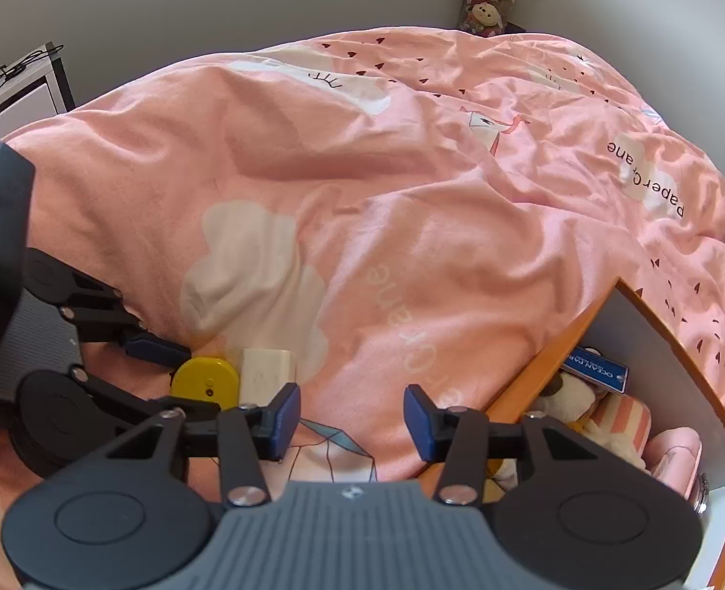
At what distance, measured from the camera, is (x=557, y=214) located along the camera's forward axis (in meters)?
0.314

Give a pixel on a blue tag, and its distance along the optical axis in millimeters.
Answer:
(600,370), 205 millimeters

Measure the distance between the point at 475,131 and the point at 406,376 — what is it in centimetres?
32.6

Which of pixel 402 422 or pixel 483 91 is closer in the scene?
pixel 402 422

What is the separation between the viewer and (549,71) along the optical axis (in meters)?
0.611

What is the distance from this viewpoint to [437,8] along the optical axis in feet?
4.890

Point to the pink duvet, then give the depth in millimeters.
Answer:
[384, 199], 278 millimeters

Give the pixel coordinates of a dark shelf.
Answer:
[18,88]

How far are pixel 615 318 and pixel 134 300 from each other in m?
0.320

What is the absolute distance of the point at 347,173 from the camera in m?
0.300

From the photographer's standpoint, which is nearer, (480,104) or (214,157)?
(214,157)

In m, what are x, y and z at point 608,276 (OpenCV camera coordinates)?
(0.227, -0.019, 0.277)

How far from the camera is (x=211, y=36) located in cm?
102.8

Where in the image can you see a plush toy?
(569, 399)

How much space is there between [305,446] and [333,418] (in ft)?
0.089

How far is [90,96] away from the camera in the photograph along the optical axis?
87.1 centimetres

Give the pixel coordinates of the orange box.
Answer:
(528, 382)

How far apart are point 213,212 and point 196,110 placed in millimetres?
103

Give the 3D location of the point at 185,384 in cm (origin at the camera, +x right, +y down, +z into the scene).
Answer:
(-11.5, 5.8, 21.1)

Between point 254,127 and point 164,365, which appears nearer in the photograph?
point 164,365

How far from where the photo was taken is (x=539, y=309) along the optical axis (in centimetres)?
27.6

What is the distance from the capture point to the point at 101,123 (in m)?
0.206
